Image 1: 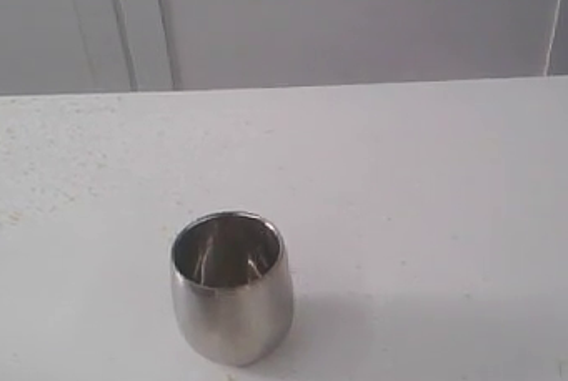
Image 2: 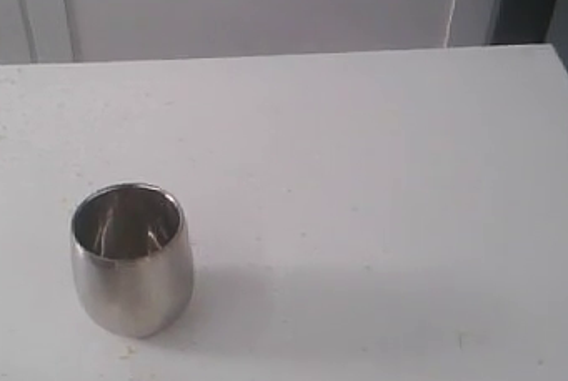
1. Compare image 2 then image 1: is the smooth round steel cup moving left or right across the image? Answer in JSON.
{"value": "right"}
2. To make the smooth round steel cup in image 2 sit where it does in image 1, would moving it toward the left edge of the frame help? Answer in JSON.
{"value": "no"}
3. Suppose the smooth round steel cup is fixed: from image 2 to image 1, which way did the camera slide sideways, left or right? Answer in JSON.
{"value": "left"}
